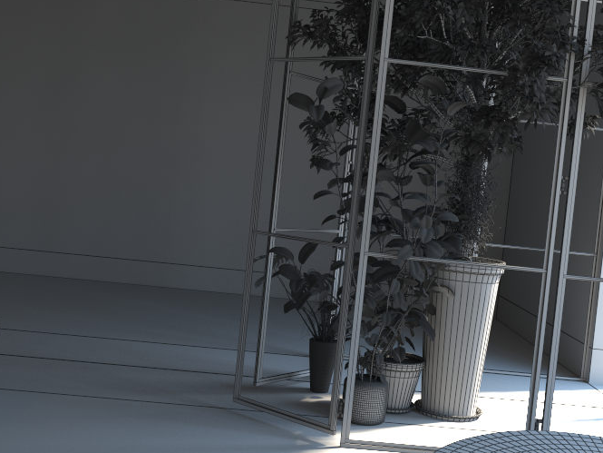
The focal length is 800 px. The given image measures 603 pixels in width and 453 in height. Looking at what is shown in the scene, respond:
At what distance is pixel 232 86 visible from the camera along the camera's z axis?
34.1ft

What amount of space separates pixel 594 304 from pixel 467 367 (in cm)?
221

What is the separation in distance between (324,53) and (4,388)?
6432 mm

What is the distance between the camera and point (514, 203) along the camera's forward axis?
1013 centimetres

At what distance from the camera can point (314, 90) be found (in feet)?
34.1

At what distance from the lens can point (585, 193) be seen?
24.7 feet

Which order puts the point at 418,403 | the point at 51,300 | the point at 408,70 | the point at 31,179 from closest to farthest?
the point at 408,70
the point at 418,403
the point at 51,300
the point at 31,179

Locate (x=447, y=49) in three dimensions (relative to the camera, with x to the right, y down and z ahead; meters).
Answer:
(0.90, -1.09, 4.89)

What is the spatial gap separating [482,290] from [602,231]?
7.28 ft

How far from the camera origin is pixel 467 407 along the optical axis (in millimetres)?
5478

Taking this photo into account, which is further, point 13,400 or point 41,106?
point 41,106

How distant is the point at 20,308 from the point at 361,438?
4541 mm

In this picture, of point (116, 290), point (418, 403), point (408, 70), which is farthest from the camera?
point (116, 290)

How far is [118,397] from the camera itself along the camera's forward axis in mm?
5325

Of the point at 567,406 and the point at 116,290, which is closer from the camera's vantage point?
the point at 567,406

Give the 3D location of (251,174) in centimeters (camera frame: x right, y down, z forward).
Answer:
(-64, -67, 1046)

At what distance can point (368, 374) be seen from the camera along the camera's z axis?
5.39m

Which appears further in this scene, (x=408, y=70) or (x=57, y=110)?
(x=57, y=110)

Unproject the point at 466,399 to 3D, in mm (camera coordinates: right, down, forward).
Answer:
(1130, 1185, 5467)

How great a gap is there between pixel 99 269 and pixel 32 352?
168 inches

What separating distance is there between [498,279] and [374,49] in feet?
6.17

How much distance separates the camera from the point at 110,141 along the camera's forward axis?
10.5m

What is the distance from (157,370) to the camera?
6.11 meters
